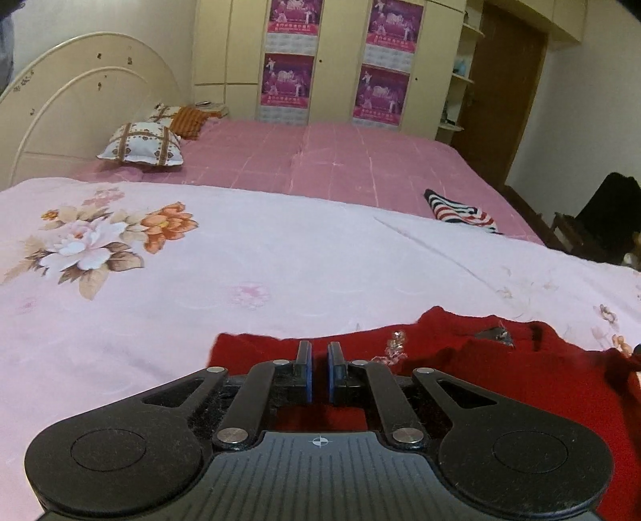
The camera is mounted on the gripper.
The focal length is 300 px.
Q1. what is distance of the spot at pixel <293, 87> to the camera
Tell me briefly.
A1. It's about 2.03 metres away.

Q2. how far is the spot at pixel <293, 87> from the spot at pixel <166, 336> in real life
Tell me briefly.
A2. 2.40 metres

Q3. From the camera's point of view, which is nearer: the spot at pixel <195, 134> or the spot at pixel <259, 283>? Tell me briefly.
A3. The spot at pixel <259, 283>.

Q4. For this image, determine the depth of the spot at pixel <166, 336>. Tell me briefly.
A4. Around 0.20 metres.

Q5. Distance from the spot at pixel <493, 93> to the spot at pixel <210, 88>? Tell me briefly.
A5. I get 2.70 metres.

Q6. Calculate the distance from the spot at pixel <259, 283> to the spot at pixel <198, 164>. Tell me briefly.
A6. About 1.13 metres apart.

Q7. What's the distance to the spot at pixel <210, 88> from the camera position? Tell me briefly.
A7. Roughly 2.00 metres.

